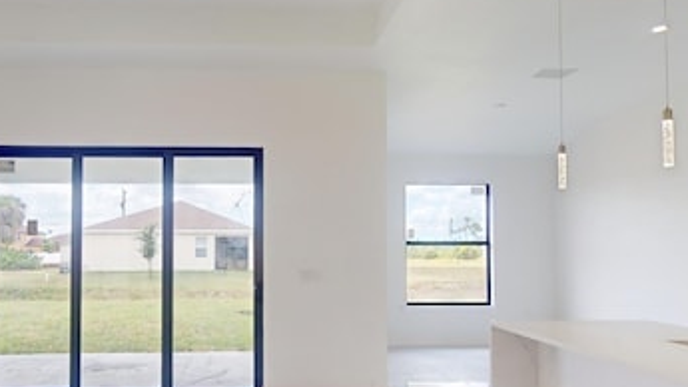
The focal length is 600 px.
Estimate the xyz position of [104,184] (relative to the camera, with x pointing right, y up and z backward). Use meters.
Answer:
(-2.14, 0.08, -5.14)

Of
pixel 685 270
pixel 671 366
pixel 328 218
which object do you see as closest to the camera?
pixel 671 366

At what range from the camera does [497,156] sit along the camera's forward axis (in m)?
9.03

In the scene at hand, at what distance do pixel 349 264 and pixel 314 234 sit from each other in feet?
1.34

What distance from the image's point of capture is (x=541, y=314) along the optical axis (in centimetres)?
884

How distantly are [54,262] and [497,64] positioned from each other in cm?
417

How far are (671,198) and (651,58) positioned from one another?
185 cm

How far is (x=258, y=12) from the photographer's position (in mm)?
4693

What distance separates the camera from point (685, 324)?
6.24 meters

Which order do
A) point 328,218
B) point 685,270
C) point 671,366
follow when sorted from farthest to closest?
point 685,270 > point 328,218 > point 671,366

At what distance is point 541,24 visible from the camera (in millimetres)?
4445

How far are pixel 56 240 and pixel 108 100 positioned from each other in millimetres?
1313

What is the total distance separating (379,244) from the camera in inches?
209

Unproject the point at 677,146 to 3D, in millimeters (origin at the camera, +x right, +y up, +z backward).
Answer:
(3236, 439, -6384)

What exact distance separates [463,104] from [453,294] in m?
3.30

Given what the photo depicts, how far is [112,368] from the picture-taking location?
5.02 metres

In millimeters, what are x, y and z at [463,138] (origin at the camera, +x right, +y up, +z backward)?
(1507, 692, -8080)

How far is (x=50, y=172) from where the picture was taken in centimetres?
510

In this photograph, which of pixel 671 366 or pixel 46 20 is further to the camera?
pixel 46 20

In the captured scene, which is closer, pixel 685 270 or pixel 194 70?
pixel 194 70

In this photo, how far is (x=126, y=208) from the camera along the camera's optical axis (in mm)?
5168

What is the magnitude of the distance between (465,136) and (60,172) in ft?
16.3

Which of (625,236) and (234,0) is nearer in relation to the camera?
(234,0)
